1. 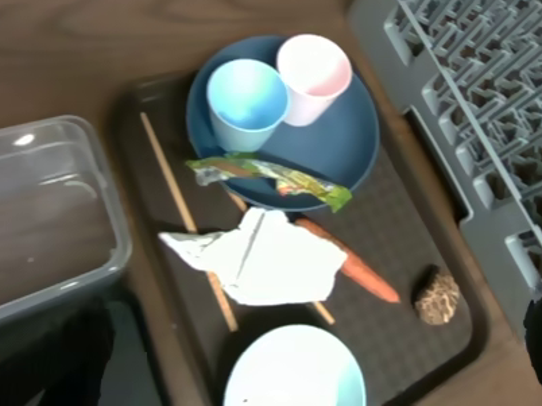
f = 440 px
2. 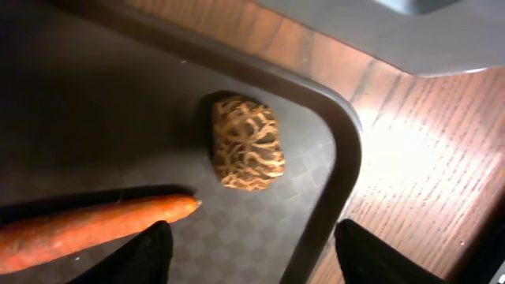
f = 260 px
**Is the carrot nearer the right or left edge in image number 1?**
right

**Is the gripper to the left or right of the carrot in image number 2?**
right

